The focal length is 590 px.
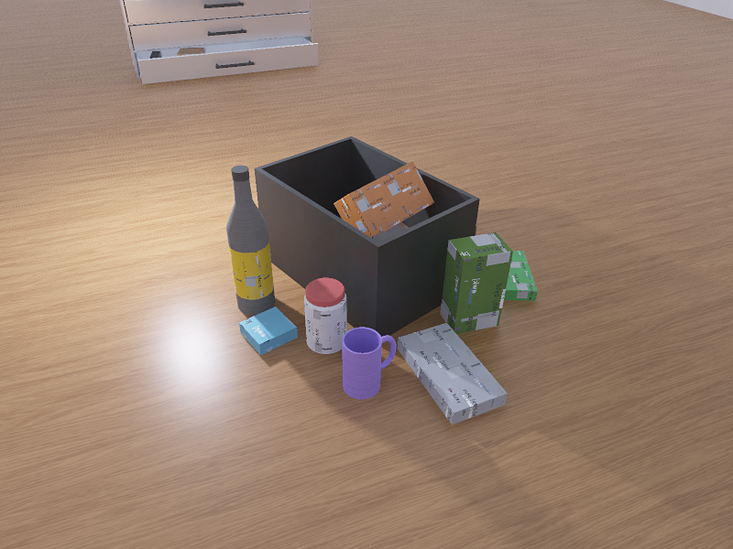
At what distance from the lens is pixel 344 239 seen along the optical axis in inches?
41.39

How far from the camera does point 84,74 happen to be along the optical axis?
7.702 feet

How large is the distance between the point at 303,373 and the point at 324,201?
1.562 ft

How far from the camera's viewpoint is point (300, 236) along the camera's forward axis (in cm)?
117.4

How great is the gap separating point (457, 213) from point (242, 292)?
1.440 ft

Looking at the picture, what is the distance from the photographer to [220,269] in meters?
1.30

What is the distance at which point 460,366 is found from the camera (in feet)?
3.37

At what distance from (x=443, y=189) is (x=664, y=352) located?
51.9 centimetres

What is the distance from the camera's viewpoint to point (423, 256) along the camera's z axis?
1.09m

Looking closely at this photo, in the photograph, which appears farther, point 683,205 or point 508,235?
point 683,205

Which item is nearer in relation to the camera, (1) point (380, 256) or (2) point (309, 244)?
(1) point (380, 256)

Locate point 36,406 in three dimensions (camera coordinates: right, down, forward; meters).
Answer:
(-0.548, 0.220, 0.980)

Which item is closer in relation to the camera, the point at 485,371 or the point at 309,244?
the point at 485,371

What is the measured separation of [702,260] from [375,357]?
87.1 centimetres

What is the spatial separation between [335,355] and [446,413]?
236 millimetres

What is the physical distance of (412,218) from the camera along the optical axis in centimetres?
128.0

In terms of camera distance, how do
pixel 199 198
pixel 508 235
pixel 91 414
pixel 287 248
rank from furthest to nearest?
pixel 199 198
pixel 508 235
pixel 287 248
pixel 91 414

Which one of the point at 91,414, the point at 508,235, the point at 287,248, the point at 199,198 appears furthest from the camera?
the point at 199,198

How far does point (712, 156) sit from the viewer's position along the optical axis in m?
1.81

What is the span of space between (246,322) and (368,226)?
29.3 cm

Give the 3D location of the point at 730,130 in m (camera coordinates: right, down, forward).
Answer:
(1.220, -0.484, 1.979)

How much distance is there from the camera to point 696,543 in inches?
31.66

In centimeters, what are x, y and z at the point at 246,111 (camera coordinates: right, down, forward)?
(-41.6, -57.0, 205.7)
